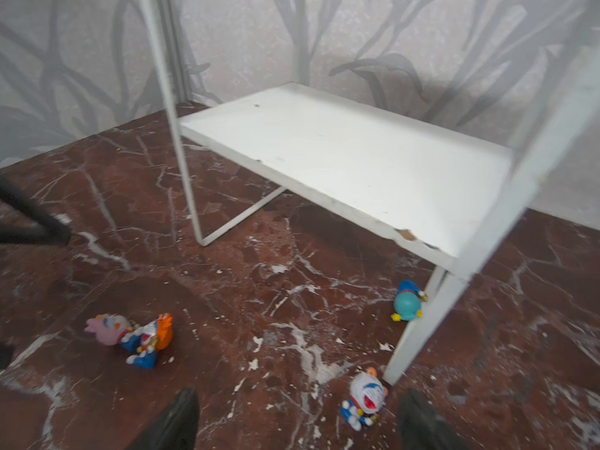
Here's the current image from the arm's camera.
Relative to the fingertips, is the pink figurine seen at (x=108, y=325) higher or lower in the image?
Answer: Higher.
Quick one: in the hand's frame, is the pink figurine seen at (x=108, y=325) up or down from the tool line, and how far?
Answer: 10.2 centimeters down.
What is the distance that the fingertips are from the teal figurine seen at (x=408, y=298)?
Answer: About 25.8 centimeters.
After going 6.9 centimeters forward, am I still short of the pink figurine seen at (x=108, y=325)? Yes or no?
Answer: Yes.
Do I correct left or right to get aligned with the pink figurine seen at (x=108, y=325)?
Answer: Left.
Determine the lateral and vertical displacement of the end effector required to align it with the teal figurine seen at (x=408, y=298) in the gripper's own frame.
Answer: 13.4 centimeters right; 10.7 centimeters down.
